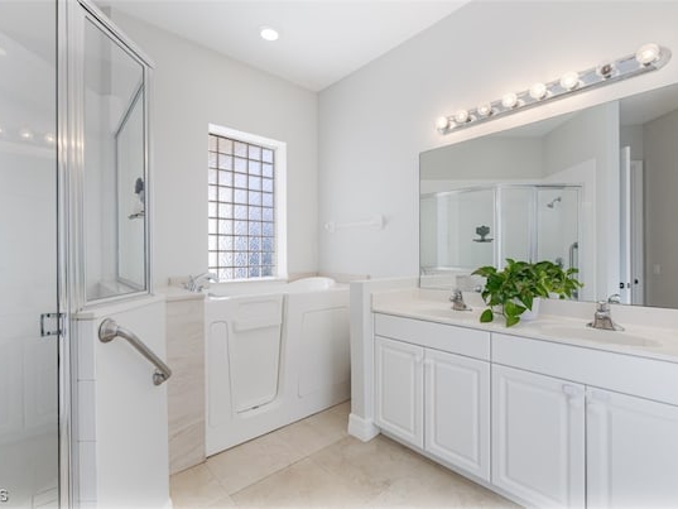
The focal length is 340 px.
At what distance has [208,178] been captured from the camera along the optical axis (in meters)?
2.73

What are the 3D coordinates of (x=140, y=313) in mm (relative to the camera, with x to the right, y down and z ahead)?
(-805, 240, 1335)

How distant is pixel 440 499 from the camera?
154 centimetres

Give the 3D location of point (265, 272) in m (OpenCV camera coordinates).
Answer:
(-0.70, 0.17, 3.14)

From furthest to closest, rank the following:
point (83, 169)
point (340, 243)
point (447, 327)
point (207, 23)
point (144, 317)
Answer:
point (340, 243) → point (207, 23) → point (447, 327) → point (144, 317) → point (83, 169)

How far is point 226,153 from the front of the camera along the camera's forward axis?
2927 mm

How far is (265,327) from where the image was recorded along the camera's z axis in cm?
209

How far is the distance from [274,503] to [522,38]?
2725 millimetres

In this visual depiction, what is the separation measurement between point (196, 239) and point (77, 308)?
1.48 meters

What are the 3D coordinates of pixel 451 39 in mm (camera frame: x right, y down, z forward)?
(739, -1420, 2242)

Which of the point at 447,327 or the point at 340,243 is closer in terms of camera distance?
the point at 447,327

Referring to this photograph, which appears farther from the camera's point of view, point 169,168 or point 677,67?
point 169,168

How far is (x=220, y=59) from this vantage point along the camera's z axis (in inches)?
103

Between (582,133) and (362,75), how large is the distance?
1.77 metres

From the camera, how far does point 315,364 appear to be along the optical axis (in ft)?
7.65

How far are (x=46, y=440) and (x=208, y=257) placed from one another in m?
1.65

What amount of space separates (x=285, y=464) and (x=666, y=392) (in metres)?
1.64

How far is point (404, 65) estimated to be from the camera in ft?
8.28

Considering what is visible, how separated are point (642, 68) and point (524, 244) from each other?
0.91 meters

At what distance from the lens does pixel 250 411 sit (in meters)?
2.04

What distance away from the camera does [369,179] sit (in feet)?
9.22

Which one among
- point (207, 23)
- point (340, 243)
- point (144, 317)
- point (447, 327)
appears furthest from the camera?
point (340, 243)
